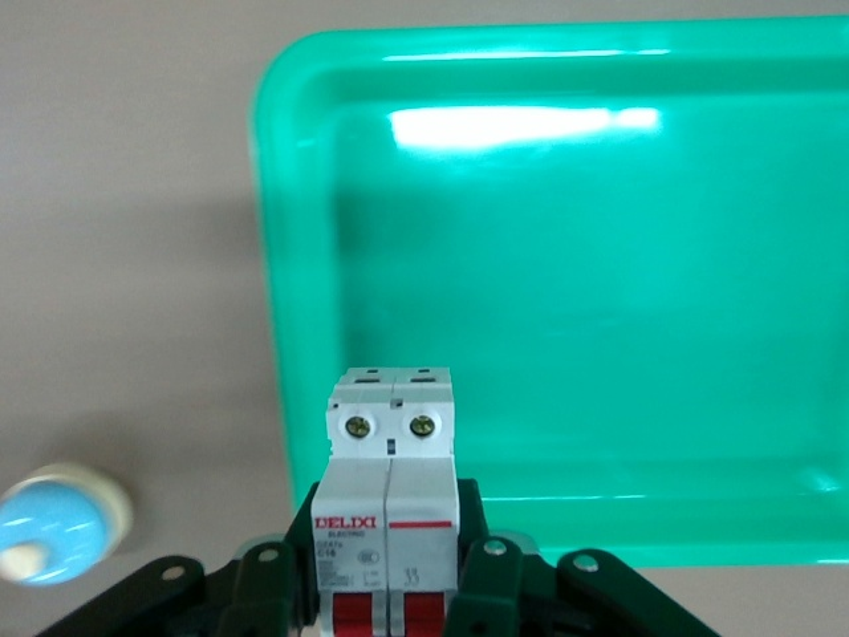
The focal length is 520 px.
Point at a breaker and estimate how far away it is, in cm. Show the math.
Pixel: (385, 503)
Endpoints: (313, 502), (458, 502)
Span in pixels = 458 − 313 = 145 px
Physical span ≈ 3.6 cm
Distance from the camera = focal length × physical span / span in pixels = 520 × 3.6 / 145 = 12.9 cm
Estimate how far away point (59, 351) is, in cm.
27.4
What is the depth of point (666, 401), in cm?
27.9
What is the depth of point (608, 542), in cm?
27.6
